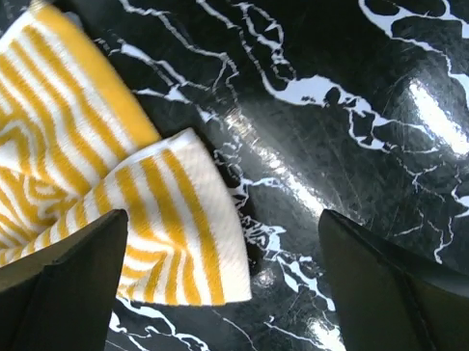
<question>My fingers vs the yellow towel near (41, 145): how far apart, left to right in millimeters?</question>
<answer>111 mm left</answer>
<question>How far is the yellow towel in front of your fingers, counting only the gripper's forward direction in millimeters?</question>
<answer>79 mm</answer>
